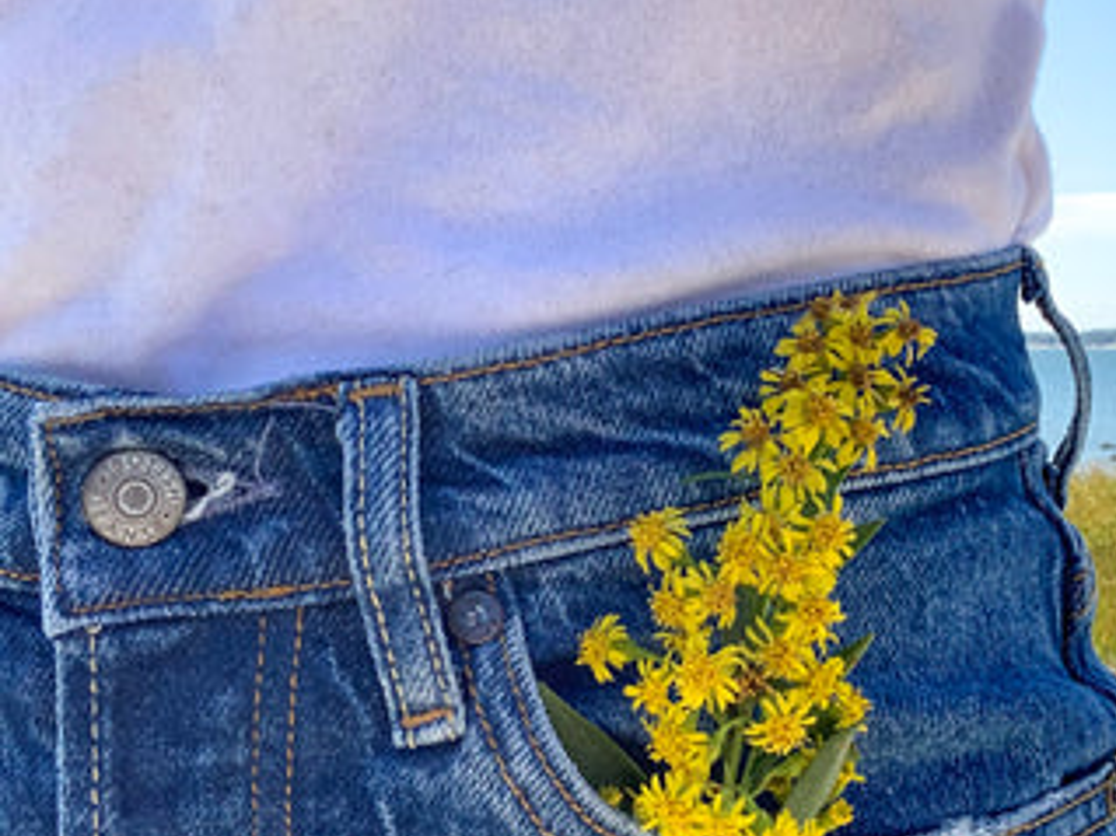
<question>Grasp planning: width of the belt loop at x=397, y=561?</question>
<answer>1.2cm</answer>
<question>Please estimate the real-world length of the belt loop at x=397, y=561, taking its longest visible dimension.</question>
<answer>6.0cm</answer>
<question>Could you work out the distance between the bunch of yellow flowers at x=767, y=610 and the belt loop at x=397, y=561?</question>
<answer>6.2cm</answer>
